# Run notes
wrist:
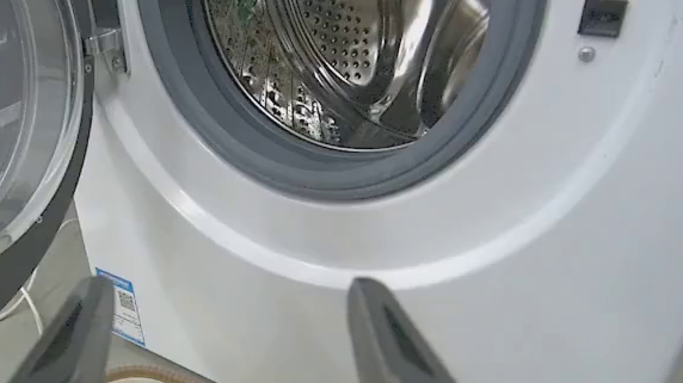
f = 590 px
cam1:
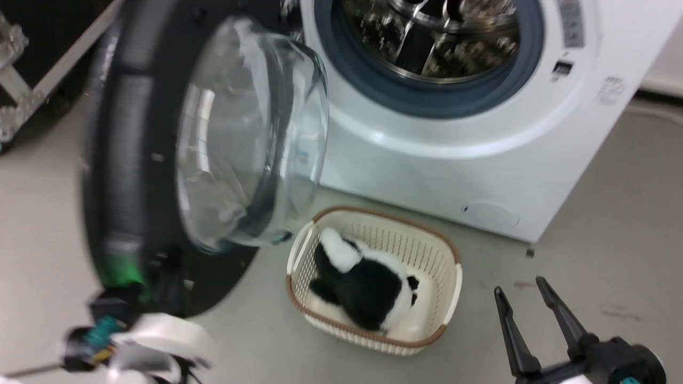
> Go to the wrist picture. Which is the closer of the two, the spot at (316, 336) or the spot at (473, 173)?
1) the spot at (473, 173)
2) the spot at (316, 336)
1) the spot at (473, 173)
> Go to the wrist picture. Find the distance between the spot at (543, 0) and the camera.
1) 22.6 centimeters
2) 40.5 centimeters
2) 40.5 centimeters
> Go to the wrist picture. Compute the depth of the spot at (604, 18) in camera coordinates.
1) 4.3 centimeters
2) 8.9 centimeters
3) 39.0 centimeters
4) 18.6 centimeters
3) 39.0 centimeters
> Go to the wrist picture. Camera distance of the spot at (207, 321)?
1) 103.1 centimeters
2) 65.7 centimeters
2) 65.7 centimeters
